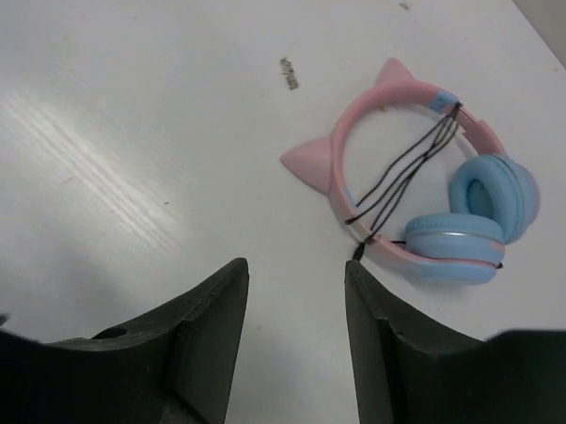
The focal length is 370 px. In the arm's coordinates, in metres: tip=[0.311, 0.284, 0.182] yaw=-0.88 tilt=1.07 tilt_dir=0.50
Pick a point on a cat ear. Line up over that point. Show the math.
Cat ear: pixel (307, 161)
Where the gripper would land: (238, 274)
Error right in the image: about 0.055 m
Error up in the image: about 0.098 m
Image right, in the arm's axes = (cos(yaw), sin(yaw)) = (cos(-0.88), sin(-0.88)) = (0.637, -0.771)
Image up, in the arm's axes = (-sin(yaw), cos(yaw)) = (0.771, 0.637)
Move = error right * image right + error up * image up = 0.055 * (0.637, -0.771) + 0.098 * (0.771, 0.637) = (0.111, 0.020) m
New position = tip + move = (0.311, 0.284) + (0.111, 0.020) = (0.422, 0.304) m
Distance to move = sqrt(0.111^2 + 0.020^2) = 0.113 m
Lined up already (within 0.02 m)? 0.113 >= 0.02, so no
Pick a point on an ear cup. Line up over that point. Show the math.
Ear cup: pixel (492, 187)
Where the gripper would land: (238, 274)
Error right in the image: about 0.216 m
Error up in the image: about 0.077 m
Image right, in the arm's axes = (cos(yaw), sin(yaw)) = (cos(-0.88), sin(-0.88)) = (0.637, -0.771)
Image up, in the arm's axes = (-sin(yaw), cos(yaw)) = (0.771, 0.637)
Move = error right * image right + error up * image up = 0.216 * (0.637, -0.771) + 0.077 * (0.771, 0.637) = (0.197, -0.117) m
New position = tip + move = (0.311, 0.284) + (0.197, -0.117) = (0.508, 0.167) m
Distance to move = sqrt(0.197^2 + (-0.117)^2) = 0.229 m
Lined up already (within 0.02 m)? 0.229 >= 0.02, so no
